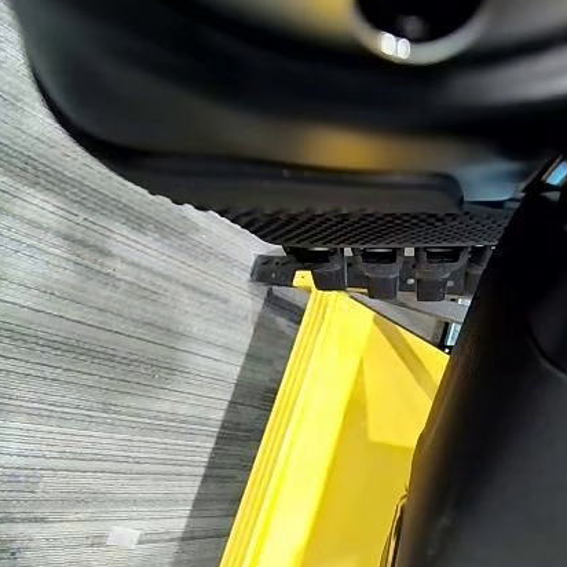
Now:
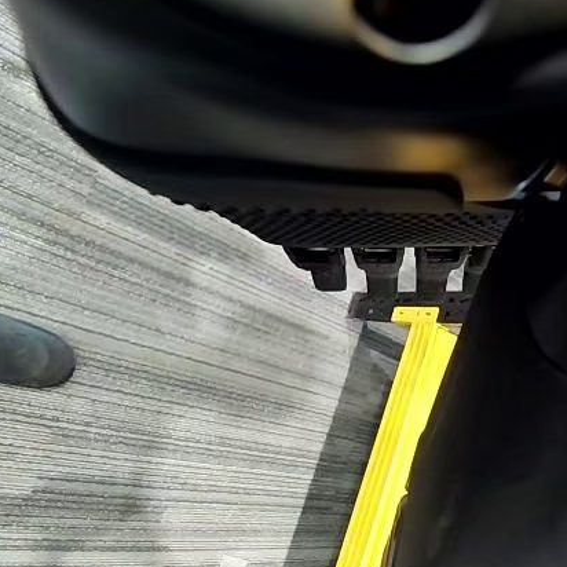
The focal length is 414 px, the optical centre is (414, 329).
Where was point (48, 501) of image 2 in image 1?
out of view
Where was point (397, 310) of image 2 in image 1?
[298, 274]
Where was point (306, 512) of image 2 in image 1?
[206, 481]
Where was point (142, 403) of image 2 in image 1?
[7, 365]
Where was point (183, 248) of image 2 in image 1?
[52, 195]
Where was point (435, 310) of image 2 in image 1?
hidden
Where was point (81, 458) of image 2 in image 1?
out of view
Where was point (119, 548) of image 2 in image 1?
out of view
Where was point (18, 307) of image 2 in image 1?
out of view
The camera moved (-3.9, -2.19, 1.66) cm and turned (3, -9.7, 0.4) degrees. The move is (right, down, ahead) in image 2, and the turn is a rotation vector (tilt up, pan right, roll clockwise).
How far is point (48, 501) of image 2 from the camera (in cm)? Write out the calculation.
Match in image 1: out of view, so can't triangulate
Depth ≈ 46.6 cm
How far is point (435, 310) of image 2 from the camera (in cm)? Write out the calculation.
Match in image 1: hidden, so can't triangulate
Depth ≈ 58.4 cm
